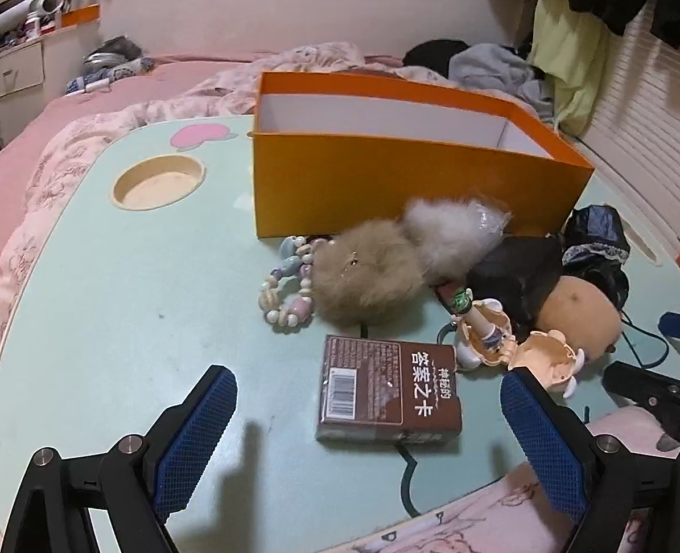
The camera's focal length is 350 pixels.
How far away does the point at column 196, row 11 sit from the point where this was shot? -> around 103.7 centimeters
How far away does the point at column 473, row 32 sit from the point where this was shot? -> around 114.6 centimeters
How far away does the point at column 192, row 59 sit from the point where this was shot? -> around 115.9 centimeters
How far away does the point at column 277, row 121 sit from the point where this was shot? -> around 26.7 centimeters
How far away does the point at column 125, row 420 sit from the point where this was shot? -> around 12.1 centimeters
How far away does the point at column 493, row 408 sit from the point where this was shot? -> around 14.4 centimeters
